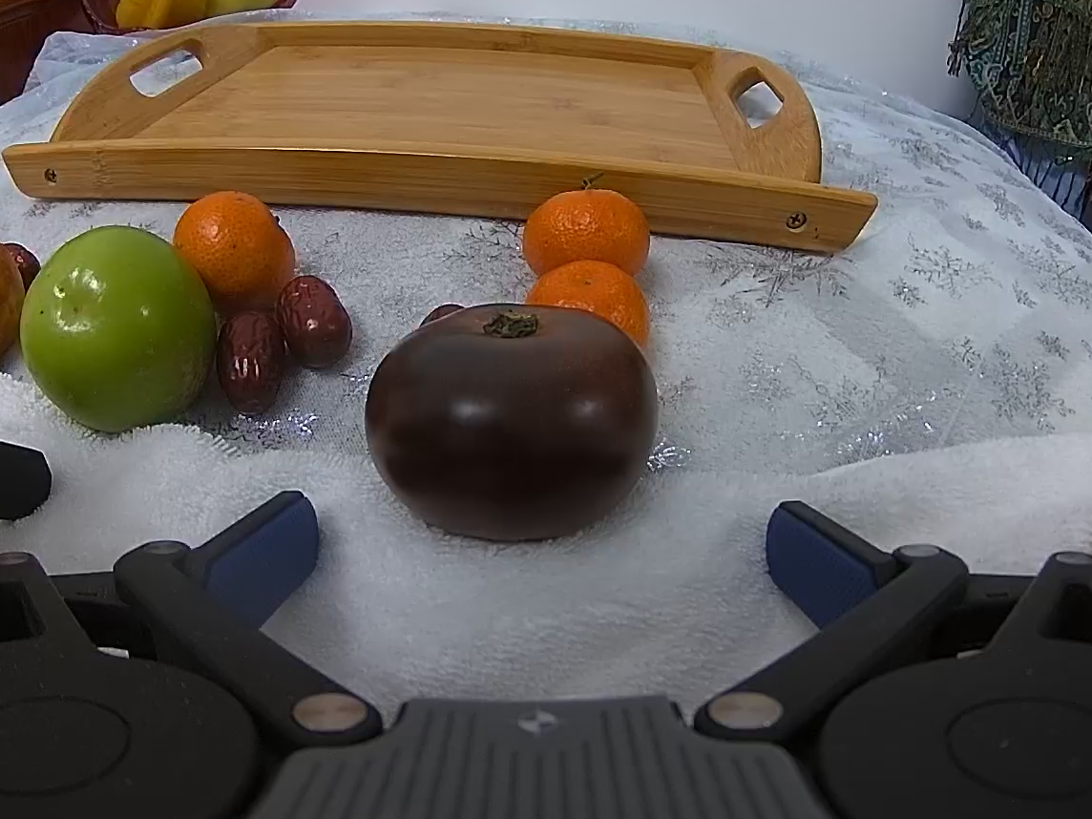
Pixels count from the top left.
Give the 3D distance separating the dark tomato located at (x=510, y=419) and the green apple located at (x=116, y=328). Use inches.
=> roughly 4.1 in
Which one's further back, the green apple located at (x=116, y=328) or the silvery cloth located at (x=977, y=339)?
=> the silvery cloth
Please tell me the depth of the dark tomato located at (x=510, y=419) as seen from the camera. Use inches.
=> roughly 5.4 in
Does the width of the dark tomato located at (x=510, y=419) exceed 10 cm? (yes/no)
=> no
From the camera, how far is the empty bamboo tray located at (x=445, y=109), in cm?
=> roughly 35.0 cm
